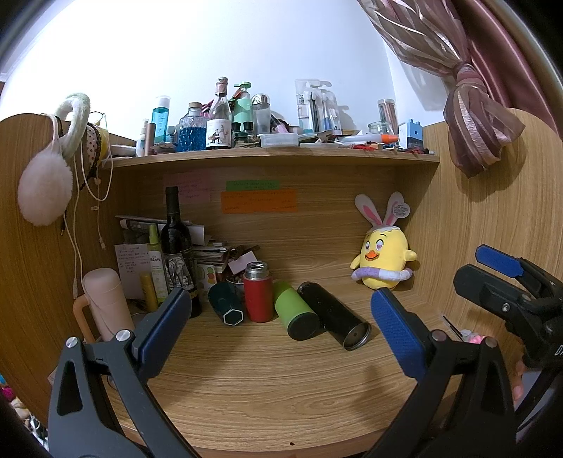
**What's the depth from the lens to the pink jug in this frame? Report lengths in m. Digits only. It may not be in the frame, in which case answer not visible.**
0.266

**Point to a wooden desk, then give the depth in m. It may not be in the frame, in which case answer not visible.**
(x=267, y=381), 0.277 metres

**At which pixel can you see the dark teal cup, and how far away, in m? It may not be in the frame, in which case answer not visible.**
(x=227, y=305), 0.422 metres

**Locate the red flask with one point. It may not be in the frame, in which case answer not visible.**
(x=258, y=291)

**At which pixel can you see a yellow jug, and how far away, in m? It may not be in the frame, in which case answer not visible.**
not visible

